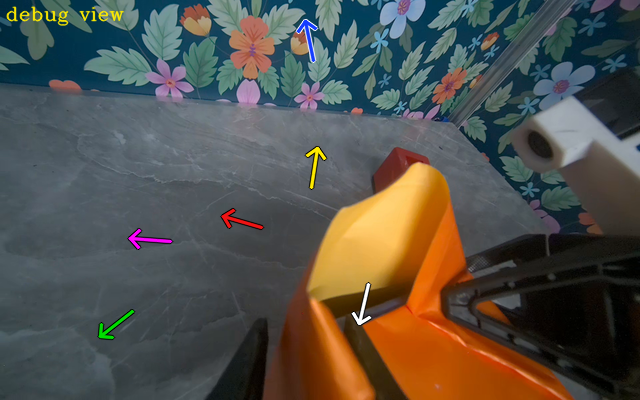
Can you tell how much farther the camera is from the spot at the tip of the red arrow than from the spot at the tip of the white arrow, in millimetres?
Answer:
I'd say 168 mm.
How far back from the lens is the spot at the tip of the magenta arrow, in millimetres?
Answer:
About 219 mm from the camera.
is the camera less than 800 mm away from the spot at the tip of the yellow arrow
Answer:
Yes.
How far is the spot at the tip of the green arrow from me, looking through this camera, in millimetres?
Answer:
It's roughly 174 mm from the lens.
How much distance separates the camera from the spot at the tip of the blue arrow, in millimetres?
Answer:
Roughly 357 mm.
